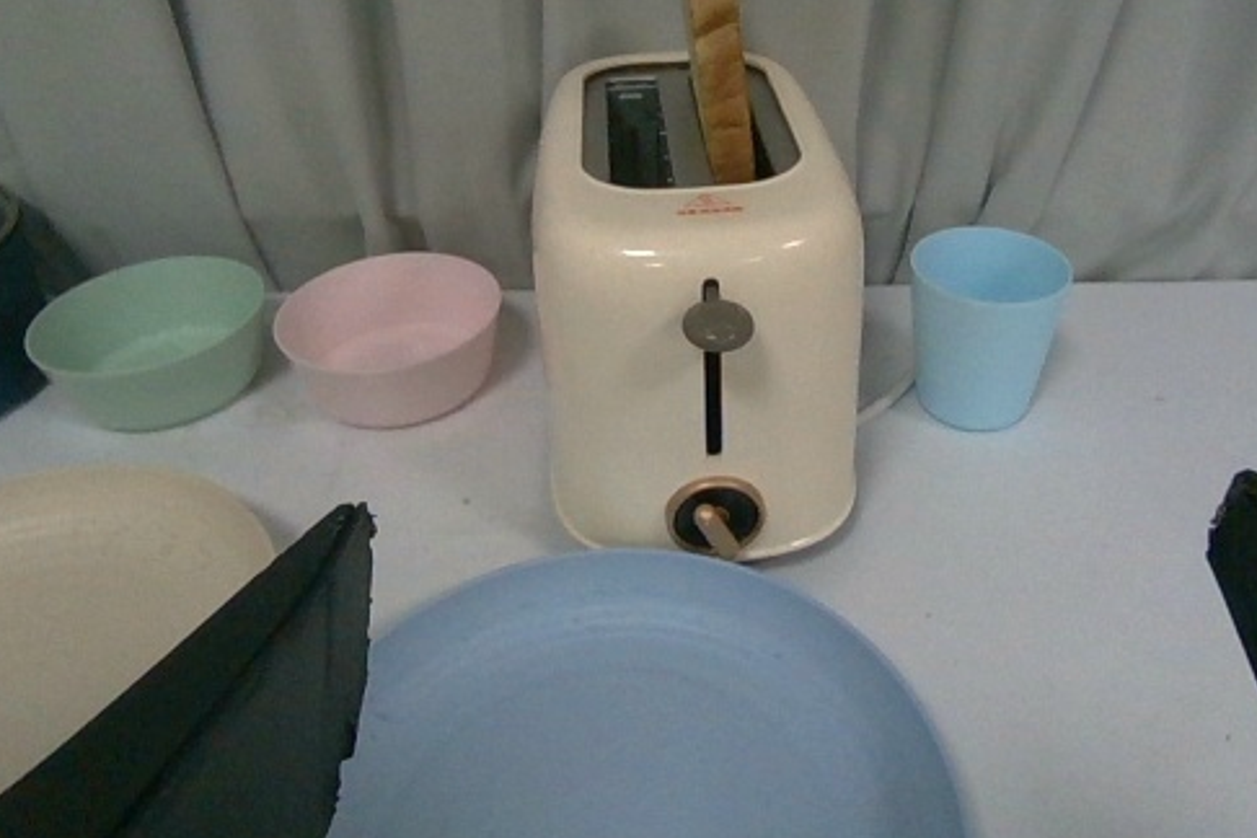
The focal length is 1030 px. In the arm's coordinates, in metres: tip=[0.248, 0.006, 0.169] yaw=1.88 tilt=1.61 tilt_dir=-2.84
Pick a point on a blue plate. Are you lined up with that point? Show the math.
Blue plate: at (642, 720)
Going straight down, the gripper lands: below the picture
Gap right in the picture ≈ -0.024 m
Gap up in the picture ≈ 0.174 m
Picture right, in the arm's axes = (cos(yaw), sin(yaw)) = (cos(1.88), sin(1.88)) = (-0.304, 0.953)
Picture up, in the arm's axes = (-sin(yaw), cos(yaw)) = (-0.953, -0.304)
Move = gap right × picture right + gap up × picture up = -0.024 × (-0.304, 0.953) + 0.174 × (-0.953, -0.304) = (-0.159, -0.076) m
New position = tip + move = (0.248, 0.006) + (-0.159, -0.076) = (0.089, -0.070) m
Distance to move = √((-0.159)² + (-0.076)²) = 0.176 m
Lined up (within 0.02 m)? 0.176 ≥ 0.02, so no
